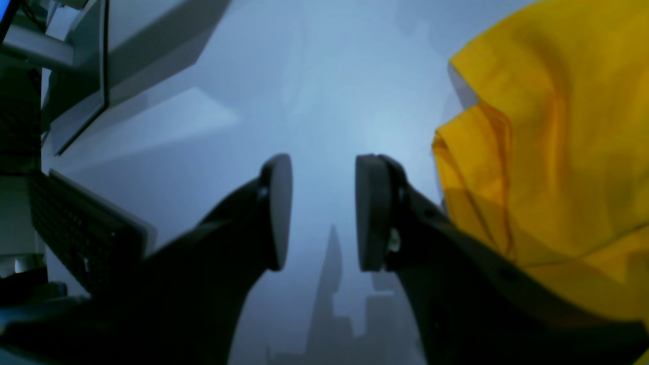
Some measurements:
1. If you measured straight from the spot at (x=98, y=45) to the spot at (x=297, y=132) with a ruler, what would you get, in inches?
18 inches.
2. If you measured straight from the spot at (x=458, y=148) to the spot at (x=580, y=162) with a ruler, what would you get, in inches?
2 inches.
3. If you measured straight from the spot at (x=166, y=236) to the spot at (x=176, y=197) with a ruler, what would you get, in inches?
2 inches.
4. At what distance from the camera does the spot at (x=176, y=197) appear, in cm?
32 centimetres.
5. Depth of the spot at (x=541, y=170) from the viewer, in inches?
5 inches.
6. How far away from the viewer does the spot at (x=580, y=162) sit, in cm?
13 centimetres.
